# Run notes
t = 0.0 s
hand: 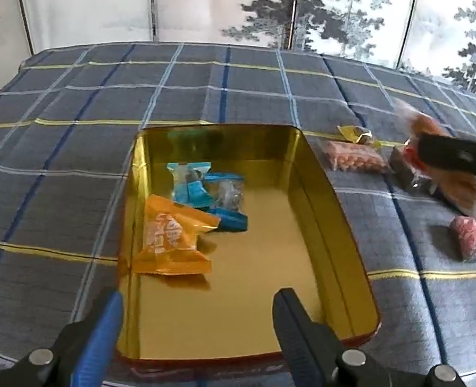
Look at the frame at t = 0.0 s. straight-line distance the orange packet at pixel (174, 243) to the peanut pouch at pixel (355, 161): 0.24m.
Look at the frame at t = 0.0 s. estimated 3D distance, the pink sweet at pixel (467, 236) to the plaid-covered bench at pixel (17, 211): 0.49m.
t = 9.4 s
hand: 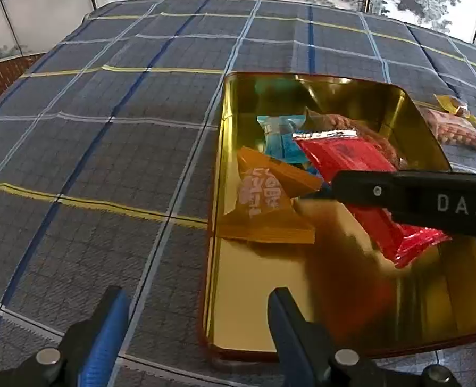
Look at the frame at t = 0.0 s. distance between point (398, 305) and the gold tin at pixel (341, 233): 0.09m.
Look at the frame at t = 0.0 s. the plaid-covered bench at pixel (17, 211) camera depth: 0.29m.
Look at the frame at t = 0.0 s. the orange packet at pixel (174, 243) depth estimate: 0.25m.
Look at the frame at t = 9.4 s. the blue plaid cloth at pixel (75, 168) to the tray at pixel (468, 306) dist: 0.35m.
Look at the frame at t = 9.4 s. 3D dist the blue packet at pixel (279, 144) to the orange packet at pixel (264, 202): 0.07m.
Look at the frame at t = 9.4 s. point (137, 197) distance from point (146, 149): 0.06m.
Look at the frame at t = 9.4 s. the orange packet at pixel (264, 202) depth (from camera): 0.21m.
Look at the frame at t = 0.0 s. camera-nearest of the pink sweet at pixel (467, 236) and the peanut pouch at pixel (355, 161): The pink sweet.
